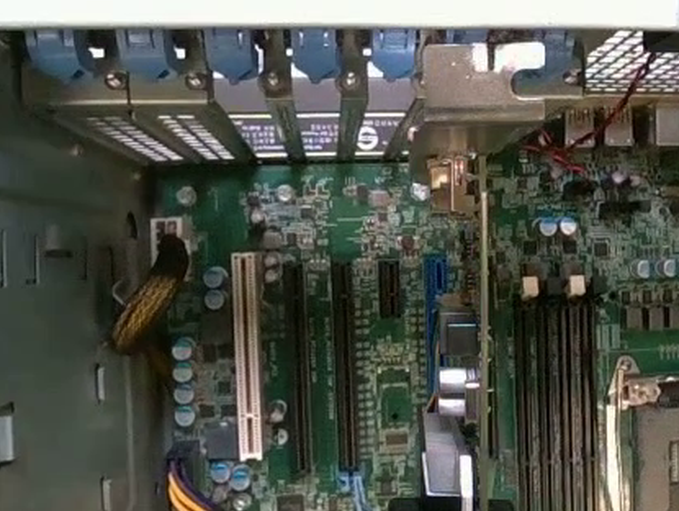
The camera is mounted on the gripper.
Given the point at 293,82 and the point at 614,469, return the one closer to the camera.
the point at 293,82
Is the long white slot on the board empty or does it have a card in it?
It's empty.
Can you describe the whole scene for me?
This is a view into an open computer case with a green circuit board inside. Several long slots run across the board, a card with a metal bracket stands upright in the middle, and bundles of cables are plugged in on the left. Blue clips and metal slot covers line the top edge.
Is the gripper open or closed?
No gripper can be made out in this view, so I can't tell if it is open or closed.
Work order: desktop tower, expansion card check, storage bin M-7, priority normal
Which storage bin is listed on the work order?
Bin M-7
